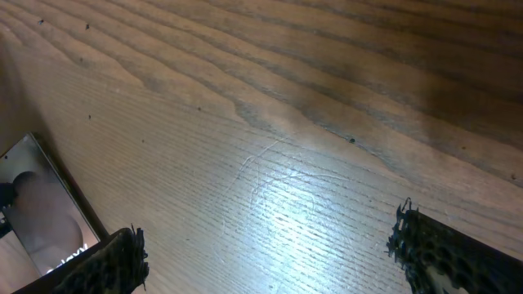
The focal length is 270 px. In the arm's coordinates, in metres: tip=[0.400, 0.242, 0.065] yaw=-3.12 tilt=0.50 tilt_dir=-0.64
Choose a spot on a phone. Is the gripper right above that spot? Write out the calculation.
Phone: pixel (50, 216)
Where the gripper would land: (306, 190)
Gap right in the picture ~ -0.262 m
Gap up in the picture ~ -0.061 m
Picture right, in the arm's axes = (cos(yaw), sin(yaw)) = (cos(-3.12), sin(-3.12)) = (-1.000, -0.022)
Picture up, in the arm's axes = (-sin(yaw), cos(yaw)) = (0.022, -1.000)
Move = gap right * picture right + gap up * picture up = -0.262 * (-1.000, -0.022) + (-0.061) * (0.022, -1.000) = (0.261, 0.067) m
Goal = tip + move = (0.400, 0.242) + (0.261, 0.067) = (0.661, 0.309) m
Length of the move = sqrt(0.261**2 + 0.067**2) = 0.269 m
Lined up (within 0.02 m)? 0.269 >= 0.02, so no
